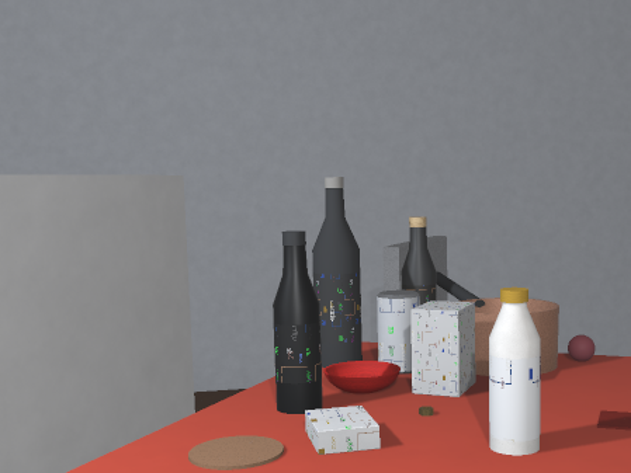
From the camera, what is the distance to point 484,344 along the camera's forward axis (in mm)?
1191

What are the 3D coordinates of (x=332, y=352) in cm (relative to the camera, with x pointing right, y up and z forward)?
(2.6, -18.4, 128.2)

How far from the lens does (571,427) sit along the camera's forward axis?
926 mm

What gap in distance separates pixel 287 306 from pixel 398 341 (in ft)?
0.86

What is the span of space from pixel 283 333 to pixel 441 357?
8.76 inches

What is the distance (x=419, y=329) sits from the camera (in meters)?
1.10

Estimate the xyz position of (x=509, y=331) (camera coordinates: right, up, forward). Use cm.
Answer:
(20.3, -10.0, 83.7)

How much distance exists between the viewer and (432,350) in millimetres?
1091

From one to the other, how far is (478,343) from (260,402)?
1.111 feet

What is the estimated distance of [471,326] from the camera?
1131 mm

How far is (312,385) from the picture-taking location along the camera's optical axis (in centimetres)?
103.4

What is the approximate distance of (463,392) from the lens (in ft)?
3.59

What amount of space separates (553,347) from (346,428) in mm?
469

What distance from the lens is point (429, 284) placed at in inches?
54.31

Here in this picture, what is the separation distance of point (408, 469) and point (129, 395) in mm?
817

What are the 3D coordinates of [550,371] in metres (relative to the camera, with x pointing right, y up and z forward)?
(0.355, -0.204, 1.205)

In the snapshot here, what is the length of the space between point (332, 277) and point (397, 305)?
11.9 centimetres

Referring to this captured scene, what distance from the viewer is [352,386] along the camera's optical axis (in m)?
1.10
